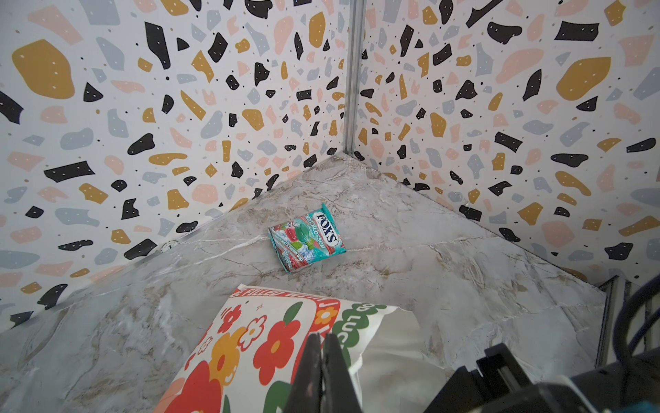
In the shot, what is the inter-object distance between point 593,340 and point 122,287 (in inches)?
34.15

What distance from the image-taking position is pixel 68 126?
1.167 ft

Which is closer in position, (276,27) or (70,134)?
(70,134)

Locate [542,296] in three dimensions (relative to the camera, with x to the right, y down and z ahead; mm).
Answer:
(423, 140, 448)

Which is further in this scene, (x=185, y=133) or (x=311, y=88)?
(x=311, y=88)

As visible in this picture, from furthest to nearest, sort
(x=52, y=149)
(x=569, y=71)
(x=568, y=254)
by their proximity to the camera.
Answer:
(x=568, y=254) → (x=569, y=71) → (x=52, y=149)

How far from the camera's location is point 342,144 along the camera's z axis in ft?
2.748

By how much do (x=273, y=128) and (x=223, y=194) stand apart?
0.207 meters

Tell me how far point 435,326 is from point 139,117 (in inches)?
24.73

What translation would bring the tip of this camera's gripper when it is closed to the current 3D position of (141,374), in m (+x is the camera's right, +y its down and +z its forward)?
(-0.285, 0.175, 0.263)

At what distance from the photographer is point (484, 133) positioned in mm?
540

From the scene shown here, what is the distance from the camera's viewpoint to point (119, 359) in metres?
0.372

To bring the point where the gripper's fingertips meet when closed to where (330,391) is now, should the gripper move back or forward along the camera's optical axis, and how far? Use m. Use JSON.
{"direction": "back", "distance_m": 0.029}

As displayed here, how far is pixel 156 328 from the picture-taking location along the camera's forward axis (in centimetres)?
40.6

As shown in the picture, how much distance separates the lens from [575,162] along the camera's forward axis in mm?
454

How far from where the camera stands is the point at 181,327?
406 millimetres

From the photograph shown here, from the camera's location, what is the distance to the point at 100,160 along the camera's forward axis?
400 mm

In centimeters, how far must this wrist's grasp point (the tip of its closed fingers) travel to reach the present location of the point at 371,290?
38.1

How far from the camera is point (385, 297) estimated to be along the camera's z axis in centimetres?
44.6

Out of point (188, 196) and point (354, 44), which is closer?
point (188, 196)

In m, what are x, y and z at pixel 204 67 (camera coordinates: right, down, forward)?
(-0.233, -0.270, 0.441)

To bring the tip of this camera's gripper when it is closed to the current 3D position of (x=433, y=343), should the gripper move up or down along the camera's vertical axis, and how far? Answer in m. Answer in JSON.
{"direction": "down", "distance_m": 0.146}

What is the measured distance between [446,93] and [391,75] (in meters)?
0.157

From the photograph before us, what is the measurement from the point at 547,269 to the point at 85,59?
893mm

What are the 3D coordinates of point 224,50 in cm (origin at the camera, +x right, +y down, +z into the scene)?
(-19.8, -30.7, 45.1)

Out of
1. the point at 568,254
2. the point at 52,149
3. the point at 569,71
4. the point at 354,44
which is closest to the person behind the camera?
the point at 52,149

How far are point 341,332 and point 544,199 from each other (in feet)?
2.003
